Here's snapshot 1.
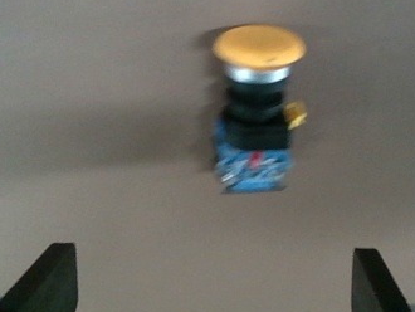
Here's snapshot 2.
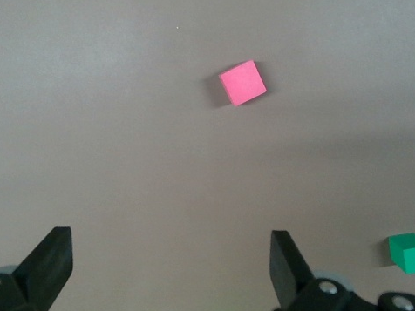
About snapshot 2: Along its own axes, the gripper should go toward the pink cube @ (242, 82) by 93 millimetres right and 92 millimetres up.
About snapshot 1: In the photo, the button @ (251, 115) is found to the right of the gripper.
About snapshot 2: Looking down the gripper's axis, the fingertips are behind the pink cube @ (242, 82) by 412 millimetres.
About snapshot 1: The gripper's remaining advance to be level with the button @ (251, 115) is 68 millimetres.
